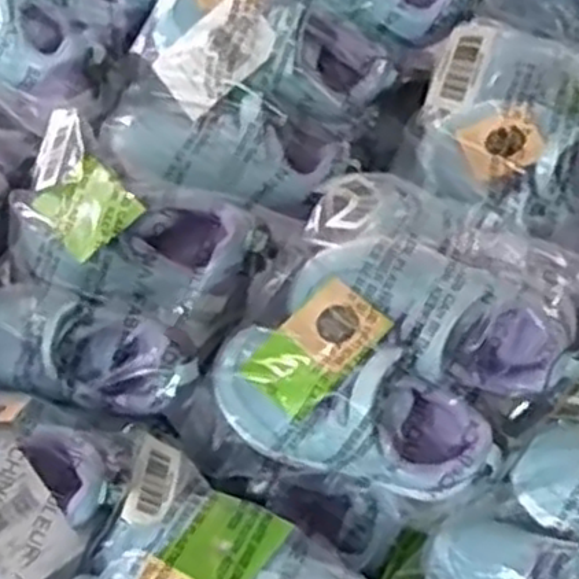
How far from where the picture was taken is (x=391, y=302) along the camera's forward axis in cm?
52.6

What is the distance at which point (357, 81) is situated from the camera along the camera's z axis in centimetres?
62.8

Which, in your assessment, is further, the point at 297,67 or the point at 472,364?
the point at 297,67

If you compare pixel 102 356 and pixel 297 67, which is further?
pixel 297 67

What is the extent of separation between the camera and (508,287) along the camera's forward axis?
50.7 cm

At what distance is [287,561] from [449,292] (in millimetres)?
166

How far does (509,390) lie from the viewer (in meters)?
0.52

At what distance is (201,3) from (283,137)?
0.11m

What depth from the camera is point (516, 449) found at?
1.667 feet

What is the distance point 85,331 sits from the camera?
0.53 meters

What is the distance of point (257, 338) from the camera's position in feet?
1.75

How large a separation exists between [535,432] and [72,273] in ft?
0.92

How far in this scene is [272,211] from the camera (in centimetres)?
60.2

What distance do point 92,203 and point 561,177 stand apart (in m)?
0.28

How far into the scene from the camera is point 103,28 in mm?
639

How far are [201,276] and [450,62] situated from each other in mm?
189

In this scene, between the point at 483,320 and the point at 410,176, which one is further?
the point at 410,176

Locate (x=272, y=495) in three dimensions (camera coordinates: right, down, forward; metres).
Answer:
(-0.011, 0.128, 0.558)

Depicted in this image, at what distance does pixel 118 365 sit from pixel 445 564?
218 millimetres

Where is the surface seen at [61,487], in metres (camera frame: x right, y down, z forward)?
(-0.124, 0.108, 0.482)

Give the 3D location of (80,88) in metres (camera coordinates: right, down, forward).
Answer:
(-0.147, -0.141, 0.635)
